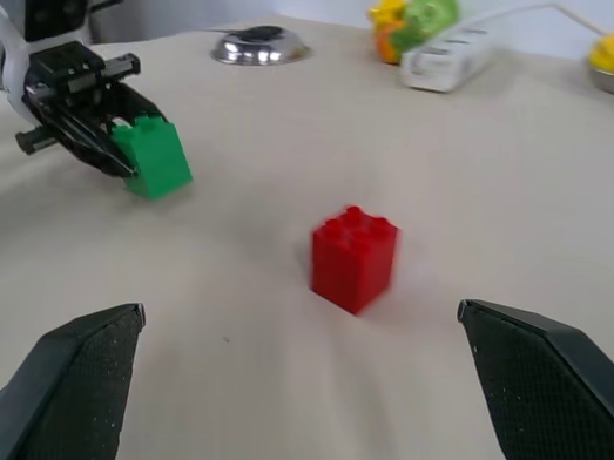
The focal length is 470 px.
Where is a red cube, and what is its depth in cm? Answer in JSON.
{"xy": [355, 243], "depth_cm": 21.8}
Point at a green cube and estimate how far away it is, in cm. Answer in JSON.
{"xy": [152, 146], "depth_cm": 30.0}
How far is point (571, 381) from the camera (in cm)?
6.6
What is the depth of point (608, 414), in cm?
6.0
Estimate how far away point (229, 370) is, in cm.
20.8
